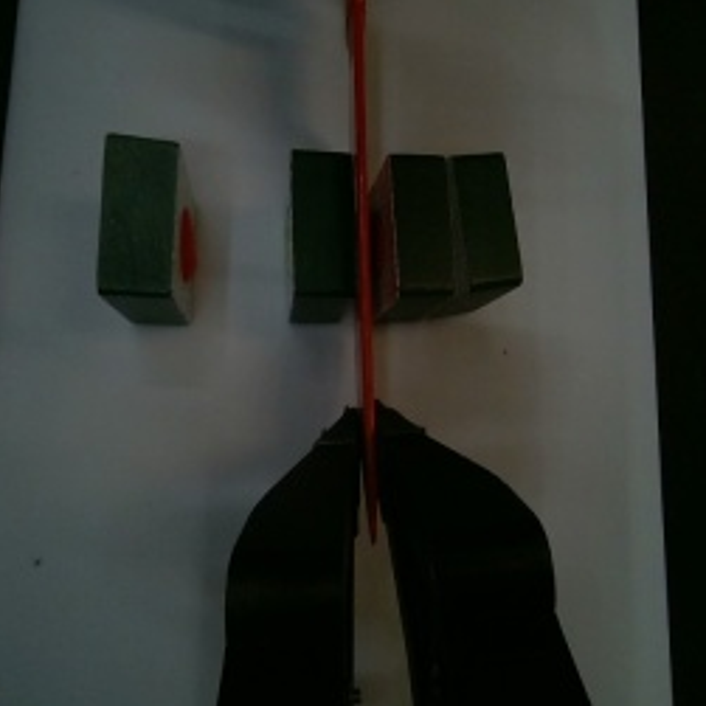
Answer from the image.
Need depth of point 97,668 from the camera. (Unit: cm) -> 13.6 centimetres
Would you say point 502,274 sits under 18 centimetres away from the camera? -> Yes
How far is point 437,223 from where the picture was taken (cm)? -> 13.2 centimetres
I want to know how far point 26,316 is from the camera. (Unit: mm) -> 145 millimetres
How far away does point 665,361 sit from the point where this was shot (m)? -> 0.181 metres
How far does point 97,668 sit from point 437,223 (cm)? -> 14.9 centimetres
